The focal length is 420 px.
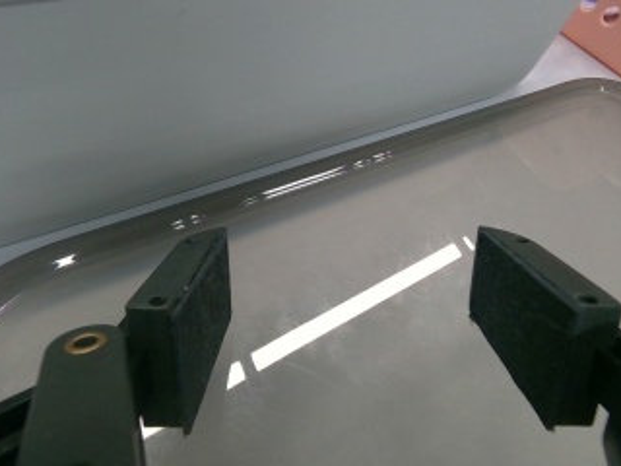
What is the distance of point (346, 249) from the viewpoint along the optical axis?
0.143 metres

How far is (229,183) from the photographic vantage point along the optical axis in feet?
0.487

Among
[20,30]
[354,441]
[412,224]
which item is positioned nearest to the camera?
[20,30]

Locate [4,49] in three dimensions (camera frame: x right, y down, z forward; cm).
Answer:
(-5.9, -3.5, 8.0)

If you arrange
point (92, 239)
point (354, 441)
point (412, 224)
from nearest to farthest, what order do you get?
1. point (354, 441)
2. point (92, 239)
3. point (412, 224)

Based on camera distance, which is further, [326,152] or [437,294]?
[326,152]

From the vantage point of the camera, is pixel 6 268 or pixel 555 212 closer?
pixel 6 268

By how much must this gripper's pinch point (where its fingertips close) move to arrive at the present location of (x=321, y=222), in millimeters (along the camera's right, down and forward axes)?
(-6, -10, 35)

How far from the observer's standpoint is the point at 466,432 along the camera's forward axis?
0.374 feet

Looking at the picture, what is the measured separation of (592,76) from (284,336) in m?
0.226

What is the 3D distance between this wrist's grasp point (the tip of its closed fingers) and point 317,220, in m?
0.038

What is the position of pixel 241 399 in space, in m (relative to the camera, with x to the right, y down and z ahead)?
(-0.018, 0.044, 0.111)

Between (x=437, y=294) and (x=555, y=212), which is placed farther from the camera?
(x=555, y=212)

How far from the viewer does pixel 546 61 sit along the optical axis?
23.2 centimetres

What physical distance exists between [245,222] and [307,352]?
0.161 ft

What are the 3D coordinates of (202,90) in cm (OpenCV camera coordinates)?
(-2.9, -3.8, 11.1)

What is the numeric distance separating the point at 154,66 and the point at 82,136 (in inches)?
1.03

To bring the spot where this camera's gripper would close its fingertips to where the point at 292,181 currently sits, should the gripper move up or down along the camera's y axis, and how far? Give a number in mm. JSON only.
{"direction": "up", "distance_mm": 25}

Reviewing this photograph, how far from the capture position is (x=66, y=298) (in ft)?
0.394

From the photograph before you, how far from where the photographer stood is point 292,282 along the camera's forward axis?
133 millimetres

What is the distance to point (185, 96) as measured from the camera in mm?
110

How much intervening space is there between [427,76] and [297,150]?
56 mm

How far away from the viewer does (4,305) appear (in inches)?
4.58

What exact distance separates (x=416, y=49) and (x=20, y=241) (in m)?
0.139

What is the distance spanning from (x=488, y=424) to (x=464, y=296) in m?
0.039

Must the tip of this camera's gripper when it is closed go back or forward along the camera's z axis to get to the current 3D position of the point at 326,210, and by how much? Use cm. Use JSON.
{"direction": "forward", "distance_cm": 3.8}

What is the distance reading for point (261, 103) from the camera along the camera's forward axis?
0.126m
